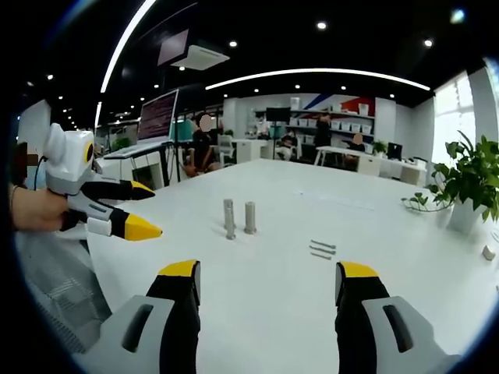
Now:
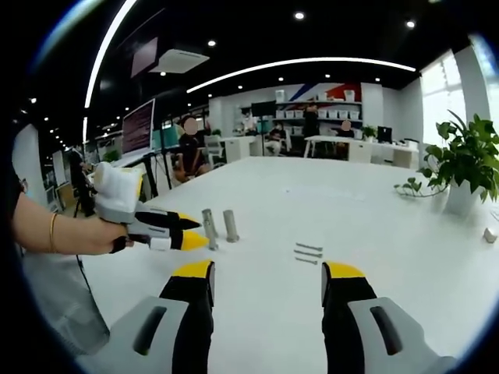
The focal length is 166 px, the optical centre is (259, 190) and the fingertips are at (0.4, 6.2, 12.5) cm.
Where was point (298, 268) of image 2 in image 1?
[313, 262]
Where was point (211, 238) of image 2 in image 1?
[230, 228]
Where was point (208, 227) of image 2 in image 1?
[229, 216]
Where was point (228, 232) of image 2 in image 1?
[246, 224]
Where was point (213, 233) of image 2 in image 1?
[232, 223]
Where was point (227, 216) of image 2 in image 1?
[248, 208]
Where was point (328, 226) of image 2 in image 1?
[340, 228]
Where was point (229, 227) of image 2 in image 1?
[249, 218]
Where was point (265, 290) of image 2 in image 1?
[282, 279]
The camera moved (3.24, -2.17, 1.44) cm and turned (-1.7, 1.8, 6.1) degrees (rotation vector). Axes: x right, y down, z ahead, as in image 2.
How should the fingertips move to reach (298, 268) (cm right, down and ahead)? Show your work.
Same point in image 1: (313, 262)
Lens distortion: noticeable, but triangulation still works here
Corrected for the turn = (313, 262) rotated by (1.7, -1.8, -6.1) degrees = (314, 250)
Shift in y = 250 - 268 = -18 px
Pixels from centre = 250 - 190 = 60 px
Depth = (focal length * move down - pixels from centre * move ahead) / shift = (166 * (-2.17) - 60 * 1.44) / (-18) = (-360.22 - 86.4) / (-18) = -446.62 / (-18) = 24.8 cm
Right of the camera ~ 6.4 cm
Down from the camera ~ 12.9 cm
From the fingertips = (right, down, depth) - fingertips = (6.4, 12.9, 24.8) - (0.4, 6.2, 12.5) = (6.0, 6.7, 12.3) cm
Between the fingers? no
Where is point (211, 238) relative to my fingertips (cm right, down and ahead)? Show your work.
Same point in image 1: (230, 228)
Lens distortion: too large to triangulate
Depth by eye ~ 31.3 cm
Right of the camera ~ -9.7 cm
Down from the camera ~ 9.8 cm
From the fingertips = (right, down, depth) - fingertips = (-9.7, 9.8, 31.3) - (0.4, 6.2, 12.5) = (-10.1, 3.6, 18.8) cm
Between the fingers? no
